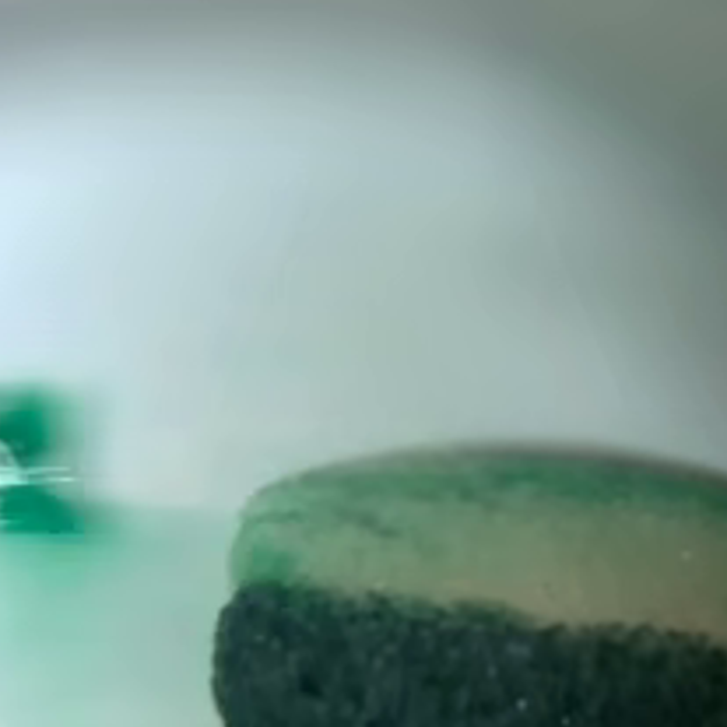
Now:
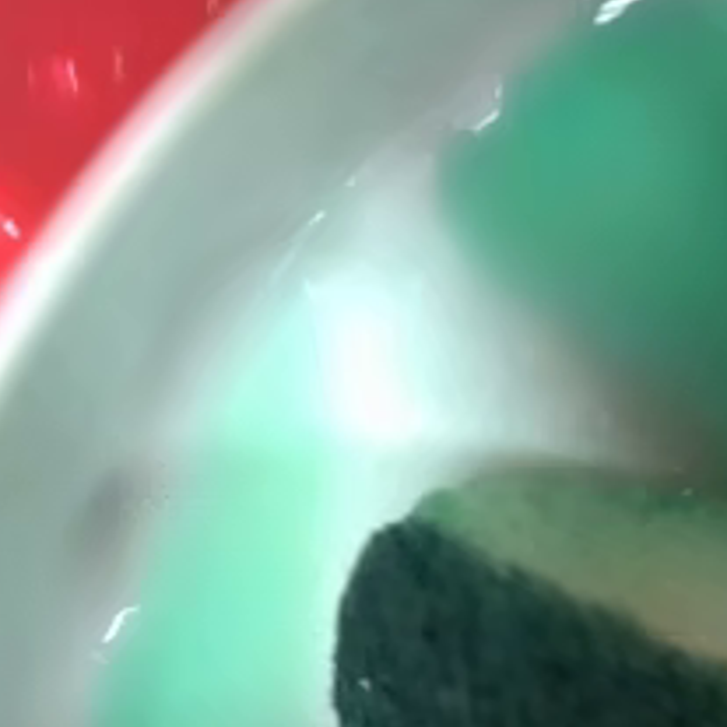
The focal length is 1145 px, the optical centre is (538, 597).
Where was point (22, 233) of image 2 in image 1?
out of view
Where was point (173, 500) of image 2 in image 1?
out of view
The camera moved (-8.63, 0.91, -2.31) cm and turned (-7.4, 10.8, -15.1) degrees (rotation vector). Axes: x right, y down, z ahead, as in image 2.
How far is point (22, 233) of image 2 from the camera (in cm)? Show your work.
In image 1: out of view, so can't triangulate
Depth ≈ 8.7 cm
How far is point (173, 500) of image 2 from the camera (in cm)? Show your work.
In image 1: out of view, so can't triangulate
Depth ≈ 9.4 cm
